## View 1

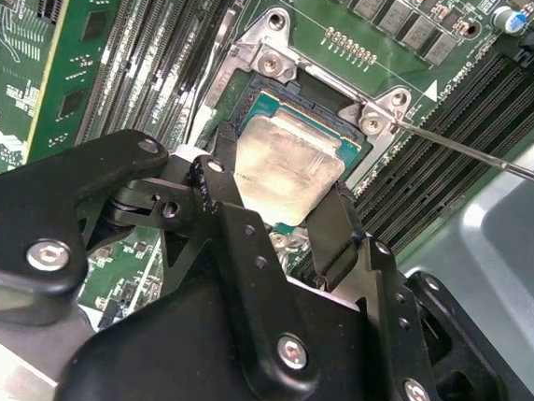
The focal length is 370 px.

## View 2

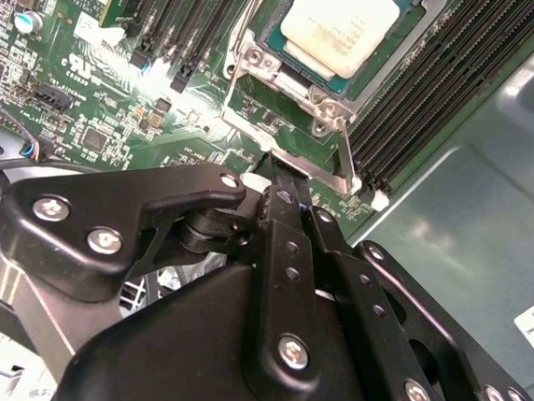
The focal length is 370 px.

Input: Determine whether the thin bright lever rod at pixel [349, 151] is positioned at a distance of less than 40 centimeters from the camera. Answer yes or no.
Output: Yes
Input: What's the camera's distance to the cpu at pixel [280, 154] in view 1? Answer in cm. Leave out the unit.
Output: 14.0
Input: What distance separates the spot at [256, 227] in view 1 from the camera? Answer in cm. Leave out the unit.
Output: 9.0
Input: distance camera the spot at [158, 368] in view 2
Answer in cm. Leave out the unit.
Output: 5.5
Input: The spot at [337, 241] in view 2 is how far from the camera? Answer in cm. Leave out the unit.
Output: 11.7
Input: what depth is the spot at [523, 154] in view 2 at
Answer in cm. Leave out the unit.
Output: 16.5
